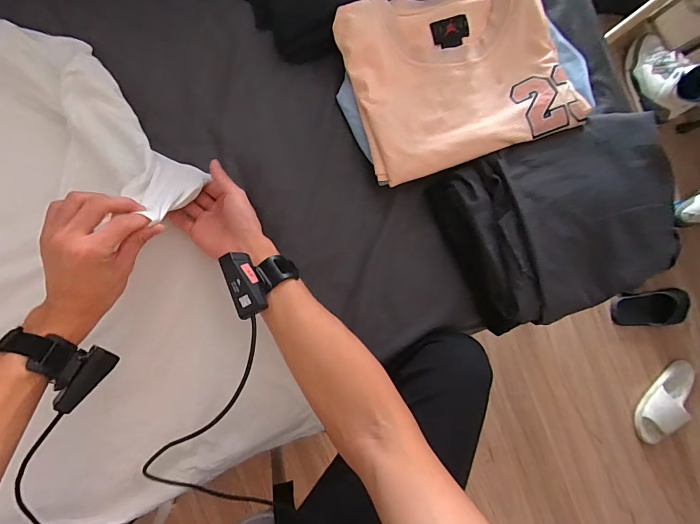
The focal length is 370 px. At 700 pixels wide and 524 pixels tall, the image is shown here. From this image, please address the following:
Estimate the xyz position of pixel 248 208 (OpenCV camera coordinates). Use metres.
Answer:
(-0.127, -0.066, 0.459)

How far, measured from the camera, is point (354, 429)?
0.347 metres

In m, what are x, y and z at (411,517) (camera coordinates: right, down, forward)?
(0.044, 0.188, 0.272)

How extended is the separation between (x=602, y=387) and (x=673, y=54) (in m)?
1.019

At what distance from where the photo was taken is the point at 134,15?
511mm

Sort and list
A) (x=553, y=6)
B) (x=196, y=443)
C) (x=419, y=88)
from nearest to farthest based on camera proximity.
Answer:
(x=196, y=443), (x=419, y=88), (x=553, y=6)

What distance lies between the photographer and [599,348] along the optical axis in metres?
1.147

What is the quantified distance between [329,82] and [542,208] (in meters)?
0.357

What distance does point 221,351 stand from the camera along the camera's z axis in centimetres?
51.1

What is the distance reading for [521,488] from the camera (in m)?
1.038

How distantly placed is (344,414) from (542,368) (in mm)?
928

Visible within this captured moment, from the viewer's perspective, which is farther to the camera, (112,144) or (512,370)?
(512,370)

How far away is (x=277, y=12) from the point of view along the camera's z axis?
54.2 centimetres

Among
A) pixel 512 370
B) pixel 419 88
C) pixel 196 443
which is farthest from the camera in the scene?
pixel 512 370

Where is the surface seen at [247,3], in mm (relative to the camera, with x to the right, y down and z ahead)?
(-150, -374, 544)

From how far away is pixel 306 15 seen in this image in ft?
1.748

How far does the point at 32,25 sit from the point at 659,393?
1611 millimetres

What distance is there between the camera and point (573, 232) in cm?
55.2

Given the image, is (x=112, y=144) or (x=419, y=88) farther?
(x=419, y=88)

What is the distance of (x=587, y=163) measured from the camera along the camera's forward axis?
58.2 centimetres

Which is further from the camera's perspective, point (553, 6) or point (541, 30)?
point (553, 6)

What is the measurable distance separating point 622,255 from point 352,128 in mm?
431

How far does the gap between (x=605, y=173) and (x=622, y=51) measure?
1.011 metres
